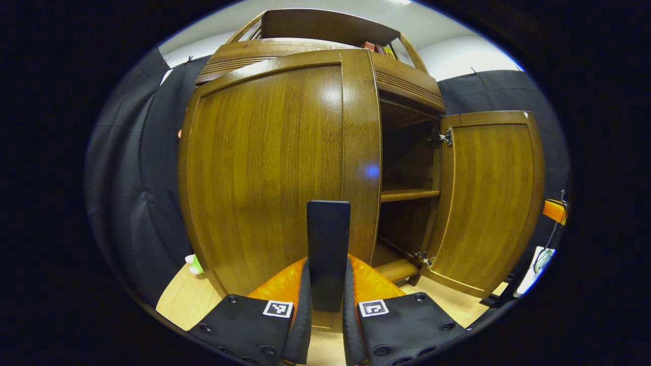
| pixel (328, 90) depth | 0.16 m |
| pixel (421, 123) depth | 0.38 m |
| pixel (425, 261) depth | 0.38 m |
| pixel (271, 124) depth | 0.17 m |
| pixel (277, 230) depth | 0.19 m |
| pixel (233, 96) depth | 0.17 m |
